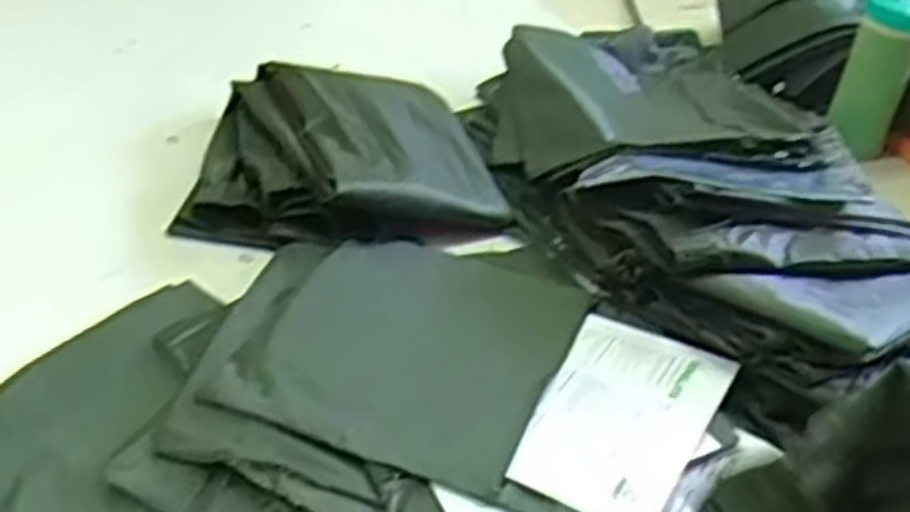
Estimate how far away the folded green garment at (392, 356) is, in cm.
78.0
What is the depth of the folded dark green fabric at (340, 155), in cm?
97.6
